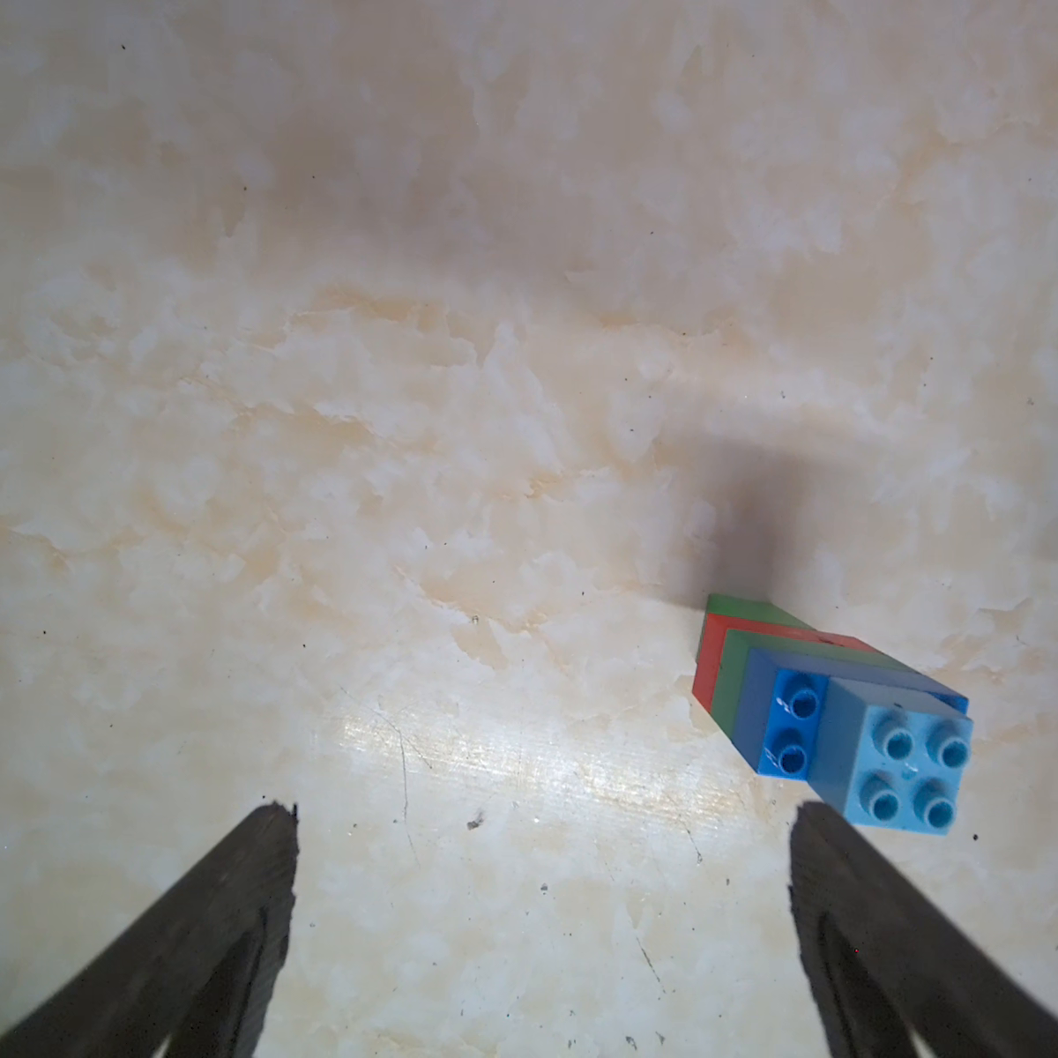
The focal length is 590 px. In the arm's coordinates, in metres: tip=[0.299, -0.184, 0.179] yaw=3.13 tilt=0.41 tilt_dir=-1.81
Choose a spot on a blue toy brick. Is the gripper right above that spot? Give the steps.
Blue toy brick: at (890, 758)
Going straight down, the gripper lands at: (494, 607)
Error right in the picture ≈ 0.099 m
Error up in the picture ≈ -0.014 m
Picture right, in the arm's axes = (cos(yaw), sin(yaw)) = (cos(3.13), sin(3.13)) = (-1.000, 0.012)
Picture up, in the arm's axes = (-sin(yaw), cos(yaw)) = (-0.012, -1.000)
Move = error right * picture right + error up * picture up = 0.099 * (-1.000, 0.012) + (-0.014) * (-0.012, -1.000) = (-0.099, 0.015) m
New position = tip + move = (0.299, -0.184) + (-0.099, 0.015) = (0.200, -0.169) m
Distance to move = sqrt((-0.099)^2 + 0.015^2) = 0.100 m
Lined up (within 0.02 m)? 0.100 >= 0.02, so no
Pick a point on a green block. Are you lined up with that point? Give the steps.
Green block: at (726, 699)
Going straight down, the gripper lands at: (494, 607)
Error right in the picture ≈ 0.077 m
Error up in the picture ≈ -0.017 m
Picture right, in the arm's axes = (cos(yaw), sin(yaw)) = (cos(3.13), sin(3.13)) = (-1.000, 0.012)
Picture up, in the arm's axes = (-sin(yaw), cos(yaw)) = (-0.012, -1.000)
Move = error right * picture right + error up * picture up = 0.077 * (-1.000, 0.012) + (-0.017) * (-0.012, -1.000) = (-0.077, 0.018) m
New position = tip + move = (0.299, -0.184) + (-0.077, 0.018) = (0.222, -0.166) m
Distance to move = sqrt((-0.077)^2 + 0.018^2) = 0.079 m
Lined up (within 0.02 m)? 0.079 >= 0.02, so no
